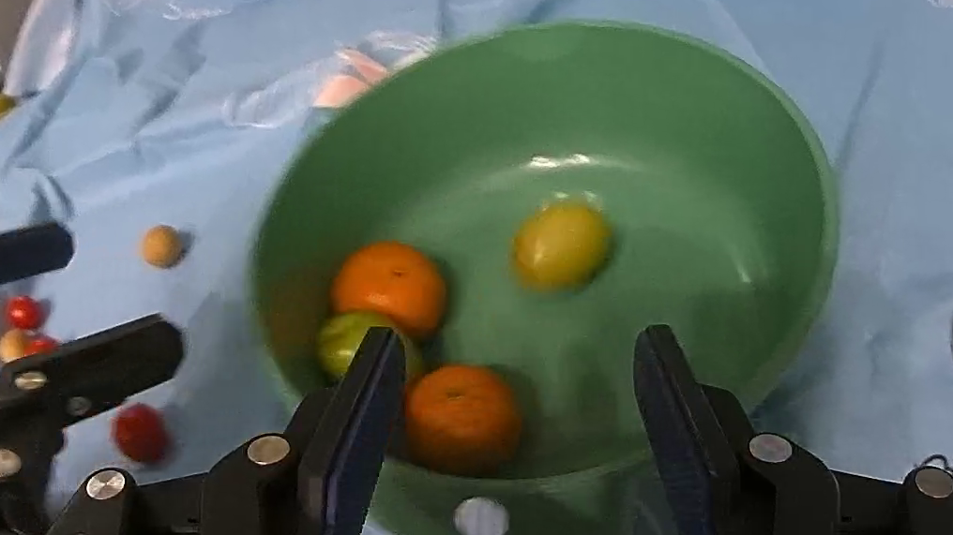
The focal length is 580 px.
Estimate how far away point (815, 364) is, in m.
0.202
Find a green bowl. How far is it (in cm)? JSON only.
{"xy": [706, 170], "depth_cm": 24.7}
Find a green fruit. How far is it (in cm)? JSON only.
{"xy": [341, 335], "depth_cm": 19.1}
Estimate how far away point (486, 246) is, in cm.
27.1
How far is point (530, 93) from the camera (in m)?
0.273
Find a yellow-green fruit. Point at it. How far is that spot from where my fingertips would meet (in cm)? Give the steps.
Where the fingertips would meet: pixel (530, 349), depth ≈ 12.9 cm
Yellow-green fruit: pixel (561, 243), depth ≈ 23.6 cm
Ahead = object depth - fingertip depth = 23.6 - 12.9 = 10.7 cm
Right of the fingertips ≈ 1.4 cm
Down from the fingertips ≈ -1.5 cm
Straight-line distance = √(ahead² + right² + down²) = √(10.7² + 1.4² + (-1.5)²) = 10.9 cm
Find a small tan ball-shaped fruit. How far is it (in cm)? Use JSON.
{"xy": [159, 247], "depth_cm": 29.3}
